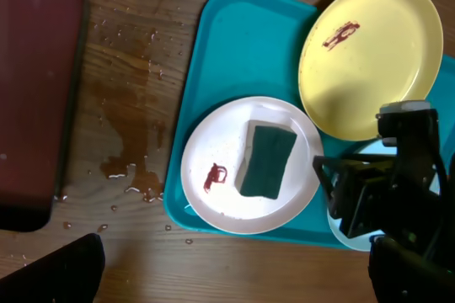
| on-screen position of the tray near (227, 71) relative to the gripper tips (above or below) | Above |
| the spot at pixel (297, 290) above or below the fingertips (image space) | Below |
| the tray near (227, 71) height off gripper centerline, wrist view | Up: 0.015 meters |
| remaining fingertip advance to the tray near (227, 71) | 0.264 meters |
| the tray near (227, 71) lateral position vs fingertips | Left: 0.011 meters |
